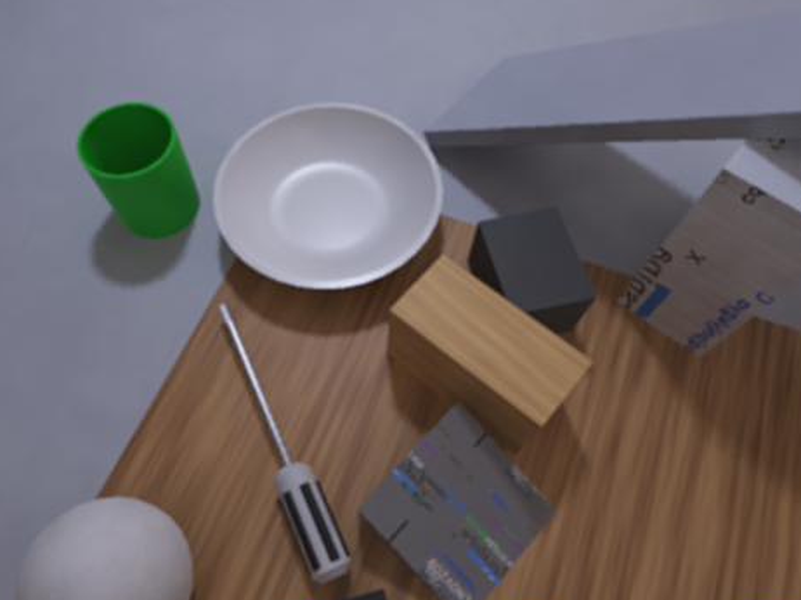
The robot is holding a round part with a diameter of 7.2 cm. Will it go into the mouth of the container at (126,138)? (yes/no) No.
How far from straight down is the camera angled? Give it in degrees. 28
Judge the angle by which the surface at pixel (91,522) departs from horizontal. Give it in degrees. 38
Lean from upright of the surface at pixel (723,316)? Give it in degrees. 0
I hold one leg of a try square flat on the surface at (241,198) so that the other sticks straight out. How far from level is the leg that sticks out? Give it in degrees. 47
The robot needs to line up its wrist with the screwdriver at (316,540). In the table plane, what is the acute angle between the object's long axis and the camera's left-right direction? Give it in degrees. 63
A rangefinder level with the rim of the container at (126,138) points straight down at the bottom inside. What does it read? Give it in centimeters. 4.1
